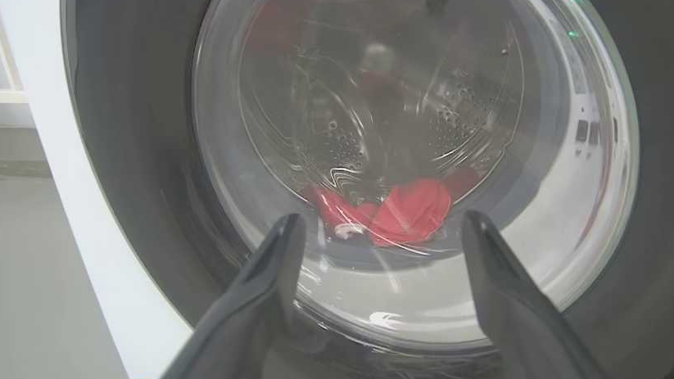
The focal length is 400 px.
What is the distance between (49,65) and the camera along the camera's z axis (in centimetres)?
30.3

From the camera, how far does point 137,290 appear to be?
411 mm

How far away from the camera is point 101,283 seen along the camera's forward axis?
41.0cm

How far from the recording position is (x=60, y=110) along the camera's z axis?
1.056ft
